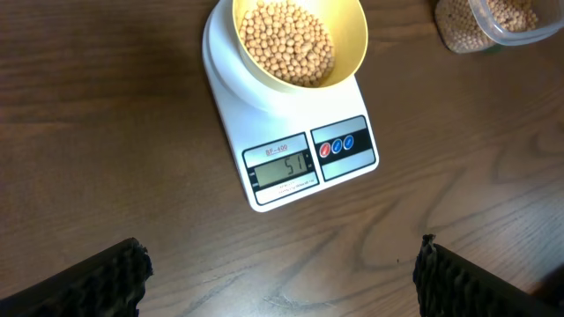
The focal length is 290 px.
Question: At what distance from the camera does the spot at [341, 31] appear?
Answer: 27.4 centimeters or so.

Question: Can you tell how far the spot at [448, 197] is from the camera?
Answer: Roughly 35.7 centimeters from the viewpoint.

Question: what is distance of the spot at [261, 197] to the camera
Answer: About 27.1 centimeters from the camera.

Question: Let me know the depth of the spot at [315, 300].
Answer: Maybe 28.9 centimeters.

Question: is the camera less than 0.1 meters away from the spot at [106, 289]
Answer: yes

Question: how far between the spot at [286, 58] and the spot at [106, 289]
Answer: roughly 22.4 centimeters

